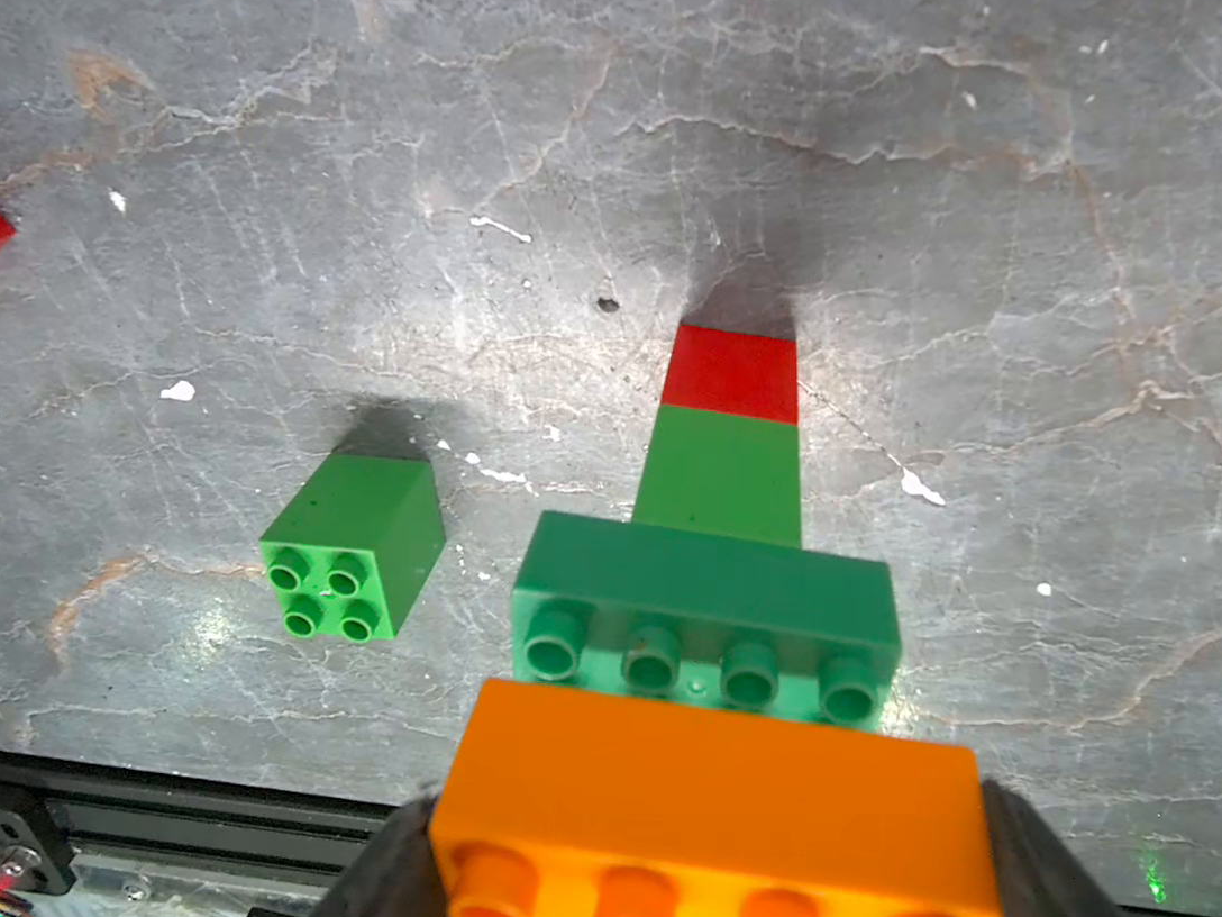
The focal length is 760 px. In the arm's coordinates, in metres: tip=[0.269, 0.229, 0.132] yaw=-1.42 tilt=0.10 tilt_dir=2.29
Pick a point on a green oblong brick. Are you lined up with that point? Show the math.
Green oblong brick: at (708, 581)
Going straight down, the gripper lands at: (717, 838)
Error right in the picture: about -0.005 m
Error up in the picture: about 0.006 m
Picture right, in the arm's axes = (cos(yaw), sin(yaw)) = (cos(-1.42), sin(-1.42)) = (0.150, -0.989)
Picture up, in the arm's axes = (-sin(yaw), cos(yaw)) = (0.989, 0.150)
Move = error right * picture right + error up * picture up = -0.005 * (0.150, -0.989) + 0.006 * (0.989, 0.150) = (0.005, 0.006) m
Target = tip + move = (0.269, 0.229) + (0.005, 0.006) = (0.274, 0.235) m
Distance to move = sqrt(0.005^2 + 0.006^2) = 0.008 m
Lined up (within 0.02 m)? 0.008 < 0.02, so yes
